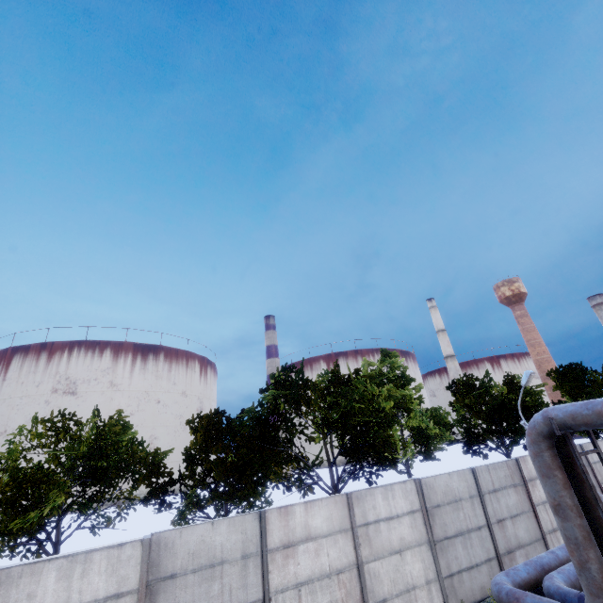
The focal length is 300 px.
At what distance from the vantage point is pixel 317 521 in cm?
897

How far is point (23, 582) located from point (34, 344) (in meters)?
73.9

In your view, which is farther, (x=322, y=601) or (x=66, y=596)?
(x=322, y=601)

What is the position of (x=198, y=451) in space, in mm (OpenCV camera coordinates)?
(-4176, 6082, 12203)

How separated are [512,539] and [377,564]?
6231 mm

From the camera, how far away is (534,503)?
41.8 feet

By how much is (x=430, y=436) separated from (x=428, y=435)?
16 centimetres

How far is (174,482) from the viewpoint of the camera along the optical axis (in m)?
11.2

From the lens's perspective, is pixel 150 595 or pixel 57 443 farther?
pixel 57 443

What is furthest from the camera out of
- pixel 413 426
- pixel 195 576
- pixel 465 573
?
pixel 413 426

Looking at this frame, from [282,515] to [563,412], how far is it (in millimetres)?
7723

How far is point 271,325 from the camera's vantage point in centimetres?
7994

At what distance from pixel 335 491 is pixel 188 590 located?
7368 mm

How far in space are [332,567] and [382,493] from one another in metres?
2.71

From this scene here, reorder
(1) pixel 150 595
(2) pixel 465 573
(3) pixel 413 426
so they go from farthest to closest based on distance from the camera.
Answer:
(3) pixel 413 426, (2) pixel 465 573, (1) pixel 150 595

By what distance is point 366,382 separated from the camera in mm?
13922

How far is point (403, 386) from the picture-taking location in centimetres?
1986

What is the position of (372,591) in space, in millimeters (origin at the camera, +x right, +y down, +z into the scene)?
(2064, 8408, 8750)

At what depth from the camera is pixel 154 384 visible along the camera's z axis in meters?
66.1

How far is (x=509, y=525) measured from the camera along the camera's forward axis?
11.6 meters

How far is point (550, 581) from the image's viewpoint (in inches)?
313

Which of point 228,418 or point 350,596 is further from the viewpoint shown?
point 228,418

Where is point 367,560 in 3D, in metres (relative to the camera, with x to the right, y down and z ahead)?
(2.00, 7.77, 9.06)
